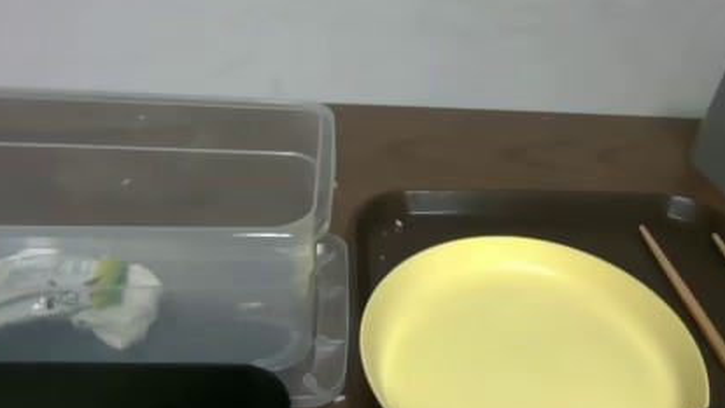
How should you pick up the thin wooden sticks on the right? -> Grip one gently around its middle, since it is thin and could roll or slip.
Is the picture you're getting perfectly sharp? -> No, it looks a little soft and blurry.
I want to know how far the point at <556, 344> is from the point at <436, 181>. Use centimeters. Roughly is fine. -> 20 cm
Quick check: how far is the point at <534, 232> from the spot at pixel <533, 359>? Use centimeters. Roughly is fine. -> 13 cm
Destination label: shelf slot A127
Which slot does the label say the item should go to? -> Slot A127
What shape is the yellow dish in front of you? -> It is round, with a raised rim.
